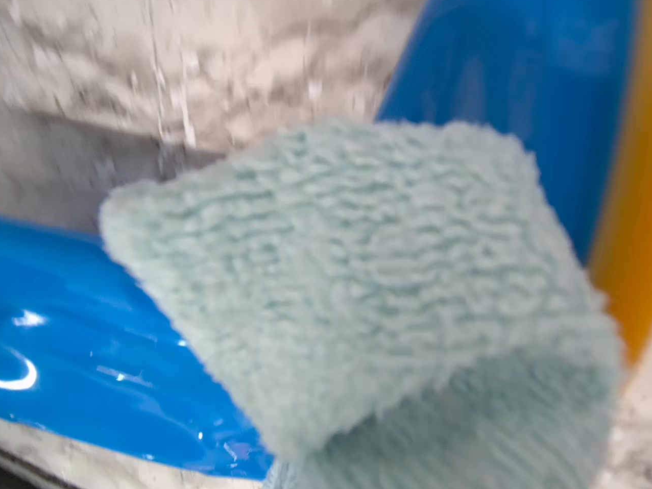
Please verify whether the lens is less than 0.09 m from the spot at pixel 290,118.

No.

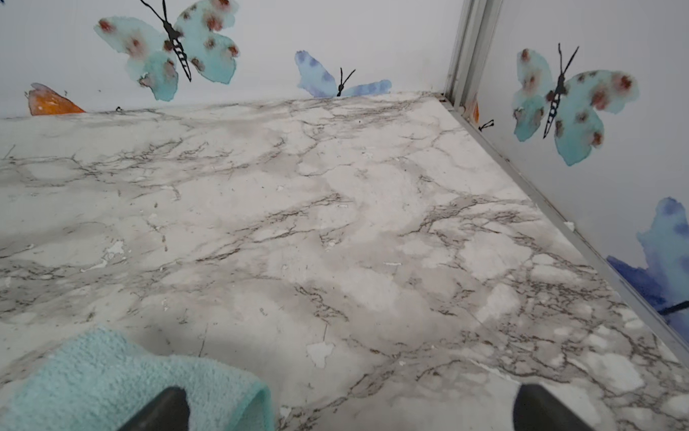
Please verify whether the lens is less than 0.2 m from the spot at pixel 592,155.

No.

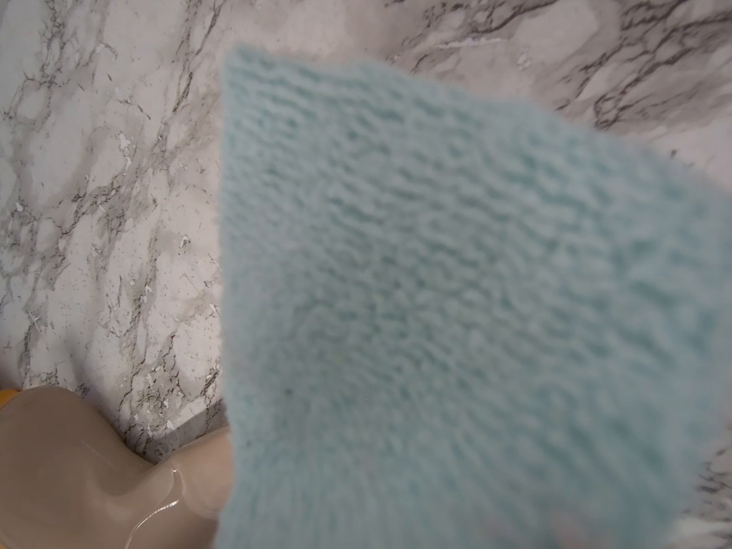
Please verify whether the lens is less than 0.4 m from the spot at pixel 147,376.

Yes.

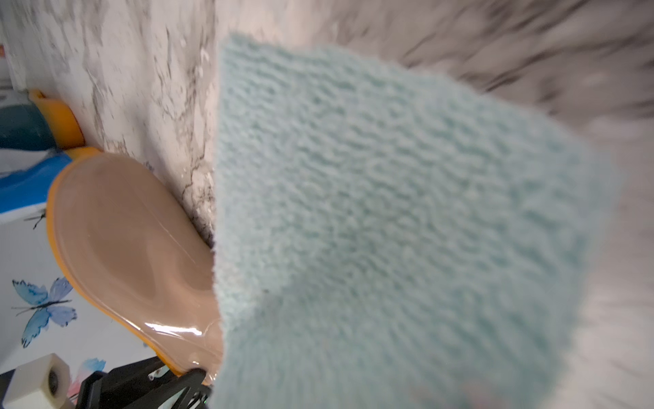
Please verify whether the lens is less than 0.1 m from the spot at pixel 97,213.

No.

